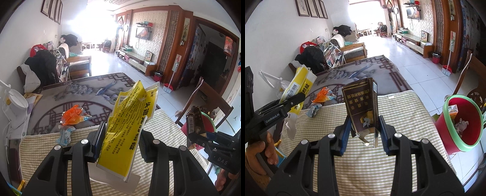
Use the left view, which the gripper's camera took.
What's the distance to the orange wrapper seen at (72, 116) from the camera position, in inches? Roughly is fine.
12 in
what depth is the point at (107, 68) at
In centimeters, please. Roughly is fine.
270 cm
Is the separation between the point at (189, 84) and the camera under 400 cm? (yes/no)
yes
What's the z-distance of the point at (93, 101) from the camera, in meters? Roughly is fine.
0.45 m
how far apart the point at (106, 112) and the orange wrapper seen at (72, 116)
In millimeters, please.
152 mm
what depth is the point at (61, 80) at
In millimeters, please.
932 mm
